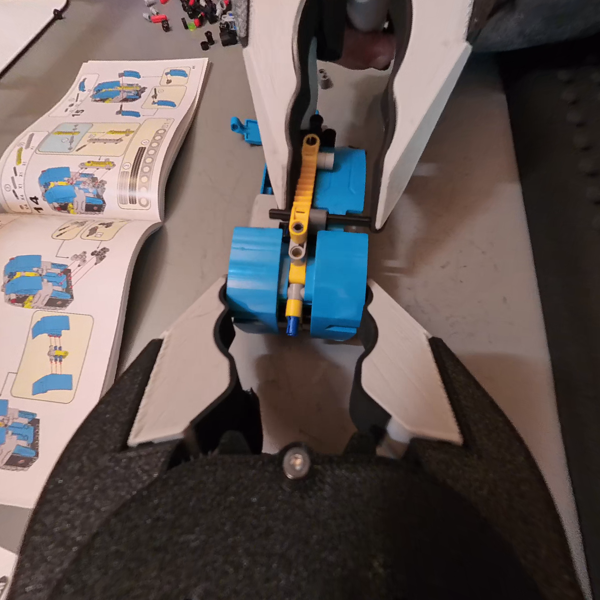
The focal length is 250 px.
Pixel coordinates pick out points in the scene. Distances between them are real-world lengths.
How far is it from the spot at (582, 237) over to the spot at (49, 7)?
Answer: The estimated distance from the spot at (49, 7) to the spot at (582, 237) is 55.7 centimeters.
Tell me the distance from the camera to the spot at (582, 237).
Answer: The estimated depth of the spot at (582, 237) from the camera is 15.0 centimeters.
I need the actual distance from the spot at (197, 7) to the spot at (38, 366), not the on-screen one.
Answer: In the real scene, the spot at (197, 7) and the spot at (38, 366) are separated by 37.6 centimeters, point to point.
